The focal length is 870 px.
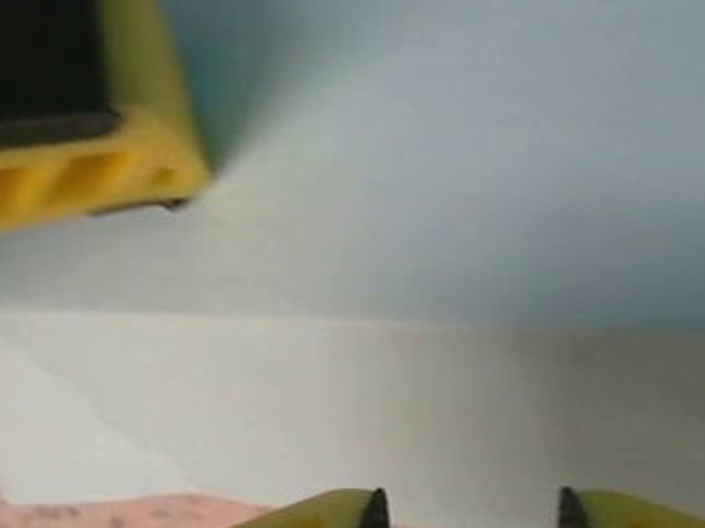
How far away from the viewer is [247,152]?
0.131 meters

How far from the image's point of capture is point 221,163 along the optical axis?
0.134 meters

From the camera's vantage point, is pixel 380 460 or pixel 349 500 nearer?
pixel 349 500

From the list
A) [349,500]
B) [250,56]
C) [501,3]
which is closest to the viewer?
[349,500]

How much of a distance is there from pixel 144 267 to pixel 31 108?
50 mm

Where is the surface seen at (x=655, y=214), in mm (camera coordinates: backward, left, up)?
(-97, -35, 6)

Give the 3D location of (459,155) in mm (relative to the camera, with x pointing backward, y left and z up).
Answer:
(-111, -14, 14)

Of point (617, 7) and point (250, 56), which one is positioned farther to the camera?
point (250, 56)

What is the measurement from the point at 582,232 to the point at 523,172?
0.011 metres

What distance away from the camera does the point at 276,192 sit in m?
0.127

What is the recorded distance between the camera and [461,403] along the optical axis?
11.7cm

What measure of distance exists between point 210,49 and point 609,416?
8.3 cm

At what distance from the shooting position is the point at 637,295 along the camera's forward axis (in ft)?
0.318

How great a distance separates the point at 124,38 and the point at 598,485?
0.274ft

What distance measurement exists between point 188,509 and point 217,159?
0.076m

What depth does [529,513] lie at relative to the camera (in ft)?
0.404

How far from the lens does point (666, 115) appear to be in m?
0.097

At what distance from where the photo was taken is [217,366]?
0.447 feet

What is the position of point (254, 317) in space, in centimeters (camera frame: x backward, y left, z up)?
(-12.7, 1.4, -0.8)

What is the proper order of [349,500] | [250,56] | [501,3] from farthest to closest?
[250,56] > [501,3] > [349,500]

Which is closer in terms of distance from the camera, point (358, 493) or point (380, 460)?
point (358, 493)

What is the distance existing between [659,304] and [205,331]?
0.069m

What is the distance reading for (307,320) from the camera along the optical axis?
4.79 inches
